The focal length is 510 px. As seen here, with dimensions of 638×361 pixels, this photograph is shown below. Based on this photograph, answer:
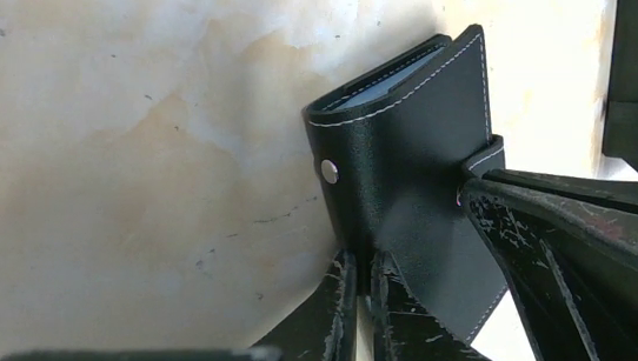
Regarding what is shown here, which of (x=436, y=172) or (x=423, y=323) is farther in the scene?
(x=436, y=172)

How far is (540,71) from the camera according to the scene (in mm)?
241

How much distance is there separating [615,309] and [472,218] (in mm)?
53

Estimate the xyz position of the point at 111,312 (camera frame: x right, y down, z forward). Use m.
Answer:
(-0.041, 0.026, 0.103)

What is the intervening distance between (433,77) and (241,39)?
6.0 centimetres

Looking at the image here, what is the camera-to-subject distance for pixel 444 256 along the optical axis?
0.555ft

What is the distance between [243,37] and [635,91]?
303mm

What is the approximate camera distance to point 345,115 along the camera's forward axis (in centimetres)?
12.8

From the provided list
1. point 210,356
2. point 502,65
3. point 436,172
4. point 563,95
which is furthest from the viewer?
point 563,95

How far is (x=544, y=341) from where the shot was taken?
13.3 cm

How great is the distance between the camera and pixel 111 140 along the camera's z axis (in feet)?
0.325

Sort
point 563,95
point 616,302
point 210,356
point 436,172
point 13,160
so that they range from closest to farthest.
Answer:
point 210,356
point 13,160
point 616,302
point 436,172
point 563,95

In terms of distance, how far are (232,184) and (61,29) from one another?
46 mm

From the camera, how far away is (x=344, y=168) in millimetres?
133

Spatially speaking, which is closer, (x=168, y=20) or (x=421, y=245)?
(x=168, y=20)

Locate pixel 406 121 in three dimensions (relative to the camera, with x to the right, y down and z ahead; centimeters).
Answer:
(2.5, -1.6, 14.2)

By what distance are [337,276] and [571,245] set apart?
5.8 cm

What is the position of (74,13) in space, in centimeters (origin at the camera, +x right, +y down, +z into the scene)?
(-4.2, -2.9, 9.2)

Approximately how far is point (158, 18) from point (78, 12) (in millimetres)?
15

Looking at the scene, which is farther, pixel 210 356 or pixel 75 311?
pixel 75 311

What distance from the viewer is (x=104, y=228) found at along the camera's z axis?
10.0cm

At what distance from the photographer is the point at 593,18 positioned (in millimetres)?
289

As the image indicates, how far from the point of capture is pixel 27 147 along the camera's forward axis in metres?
0.089
